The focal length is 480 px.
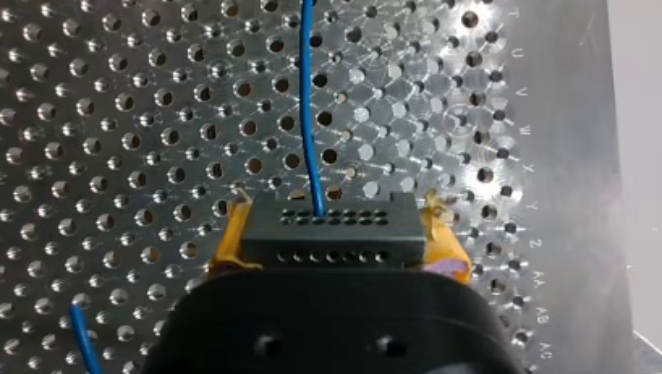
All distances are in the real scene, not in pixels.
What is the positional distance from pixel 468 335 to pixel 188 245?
0.208 m

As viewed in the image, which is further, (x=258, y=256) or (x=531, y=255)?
(x=531, y=255)

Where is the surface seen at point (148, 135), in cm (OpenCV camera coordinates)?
(-9.4, -2.7, 25.1)

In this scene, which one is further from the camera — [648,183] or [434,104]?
[648,183]

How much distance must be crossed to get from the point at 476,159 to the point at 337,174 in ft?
0.242

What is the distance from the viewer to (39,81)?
0.248m

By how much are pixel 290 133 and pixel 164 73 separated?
7.1 centimetres

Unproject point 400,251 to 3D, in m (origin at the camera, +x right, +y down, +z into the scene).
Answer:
(0.016, 0.015, 0.113)

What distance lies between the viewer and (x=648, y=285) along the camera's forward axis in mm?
279

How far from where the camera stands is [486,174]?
0.257 meters

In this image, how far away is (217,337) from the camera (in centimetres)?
7.4

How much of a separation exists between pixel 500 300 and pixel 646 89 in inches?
5.58

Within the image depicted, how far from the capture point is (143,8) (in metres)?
0.247

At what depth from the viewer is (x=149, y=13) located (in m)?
0.247

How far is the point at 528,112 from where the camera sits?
0.255 m

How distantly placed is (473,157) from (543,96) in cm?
4.8

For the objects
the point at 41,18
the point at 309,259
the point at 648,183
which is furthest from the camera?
the point at 648,183

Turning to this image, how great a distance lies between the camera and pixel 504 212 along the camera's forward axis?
25.8 centimetres

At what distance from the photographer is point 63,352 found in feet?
0.849

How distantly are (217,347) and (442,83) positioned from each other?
0.210 metres

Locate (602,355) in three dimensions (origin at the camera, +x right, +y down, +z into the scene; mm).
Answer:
(148, 92, 264)

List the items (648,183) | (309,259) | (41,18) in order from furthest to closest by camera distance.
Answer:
(648,183) → (41,18) → (309,259)

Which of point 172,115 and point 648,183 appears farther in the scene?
point 648,183
